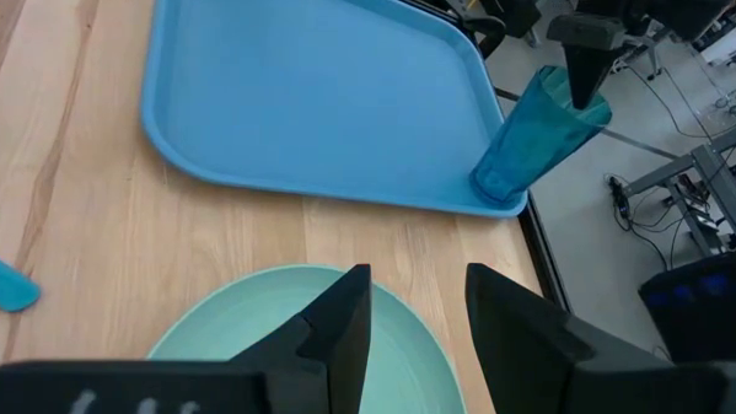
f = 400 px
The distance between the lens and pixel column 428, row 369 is 32 centimetres.
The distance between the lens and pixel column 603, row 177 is 264 centimetres.
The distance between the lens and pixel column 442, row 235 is 43 centimetres.
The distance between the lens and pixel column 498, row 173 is 47 centimetres.
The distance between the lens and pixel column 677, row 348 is 203 centimetres.
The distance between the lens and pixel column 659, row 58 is 391 centimetres.
